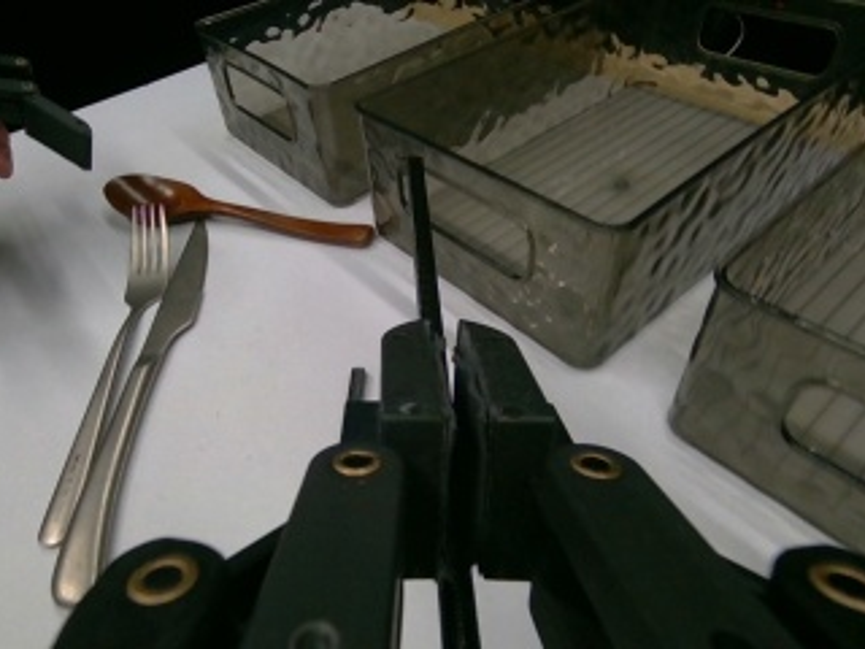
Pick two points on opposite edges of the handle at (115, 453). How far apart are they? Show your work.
Real span: about 11.0 cm
Endpoints: (65, 605), (148, 358)
Span in pixels = sqrt((148 - 65)^2 + (605 - 358)^2) = 261 px
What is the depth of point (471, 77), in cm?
32.6
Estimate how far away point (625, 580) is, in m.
0.052
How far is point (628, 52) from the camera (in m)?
0.413
